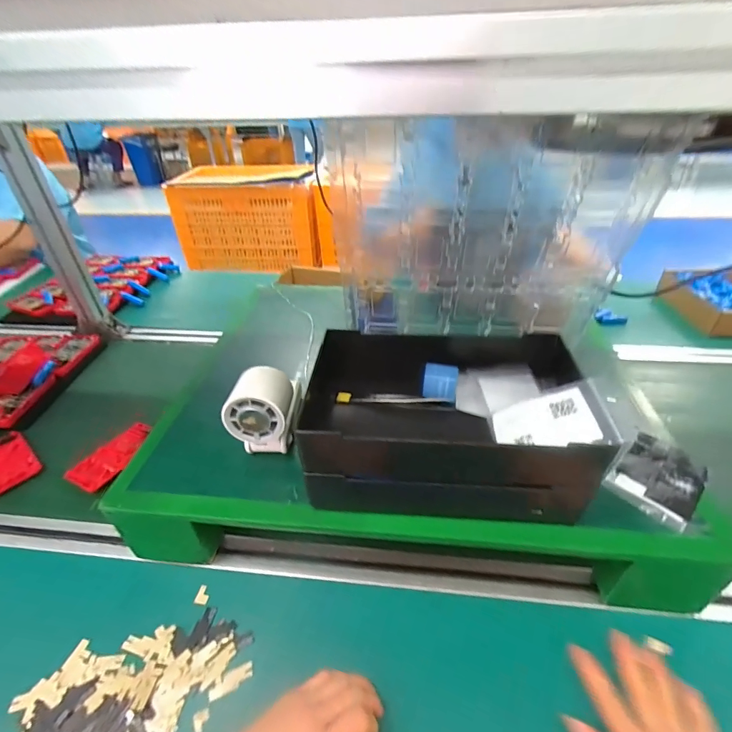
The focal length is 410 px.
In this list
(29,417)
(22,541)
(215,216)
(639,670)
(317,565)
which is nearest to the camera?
(639,670)

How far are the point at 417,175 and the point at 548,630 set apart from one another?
0.434 m

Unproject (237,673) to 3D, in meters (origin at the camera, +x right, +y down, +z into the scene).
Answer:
(-0.122, 0.291, 0.384)

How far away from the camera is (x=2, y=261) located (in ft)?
3.264

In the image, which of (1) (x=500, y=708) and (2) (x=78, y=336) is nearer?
(1) (x=500, y=708)

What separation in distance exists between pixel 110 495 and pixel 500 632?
1.374 feet

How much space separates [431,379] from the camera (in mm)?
407

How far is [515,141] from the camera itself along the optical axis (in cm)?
29.1

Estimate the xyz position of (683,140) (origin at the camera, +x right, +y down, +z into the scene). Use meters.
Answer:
(0.222, -0.158, 0.283)

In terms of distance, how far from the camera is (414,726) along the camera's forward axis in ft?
1.210

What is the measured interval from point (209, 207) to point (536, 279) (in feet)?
5.306

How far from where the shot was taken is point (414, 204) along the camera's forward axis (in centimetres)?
33.9

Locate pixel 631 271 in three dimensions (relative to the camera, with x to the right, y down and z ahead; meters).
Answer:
(1.329, -0.471, 2.029)

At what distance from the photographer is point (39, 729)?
1.153 ft

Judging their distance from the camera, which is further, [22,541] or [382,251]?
[22,541]

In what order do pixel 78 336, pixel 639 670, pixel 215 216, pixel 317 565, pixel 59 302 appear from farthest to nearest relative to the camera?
pixel 215 216 → pixel 59 302 → pixel 78 336 → pixel 317 565 → pixel 639 670

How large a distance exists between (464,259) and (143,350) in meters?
0.693

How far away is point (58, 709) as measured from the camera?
1.187ft

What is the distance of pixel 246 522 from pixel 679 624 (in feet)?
1.446

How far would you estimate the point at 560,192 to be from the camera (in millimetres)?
325

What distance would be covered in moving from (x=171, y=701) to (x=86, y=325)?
71.0 cm

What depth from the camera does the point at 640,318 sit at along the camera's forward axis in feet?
2.699

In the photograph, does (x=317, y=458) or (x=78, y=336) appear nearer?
(x=317, y=458)
